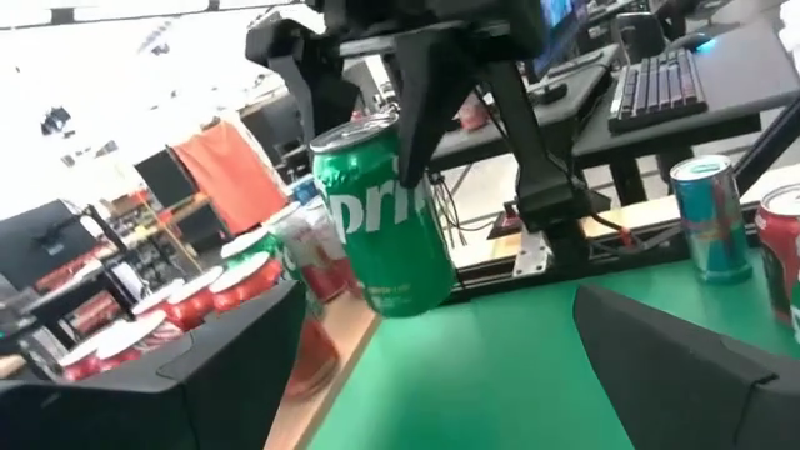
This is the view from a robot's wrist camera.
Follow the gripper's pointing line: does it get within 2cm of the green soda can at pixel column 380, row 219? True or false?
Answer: false
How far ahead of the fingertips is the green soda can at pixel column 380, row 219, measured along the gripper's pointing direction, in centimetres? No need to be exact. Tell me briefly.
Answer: 13cm along the approach axis.
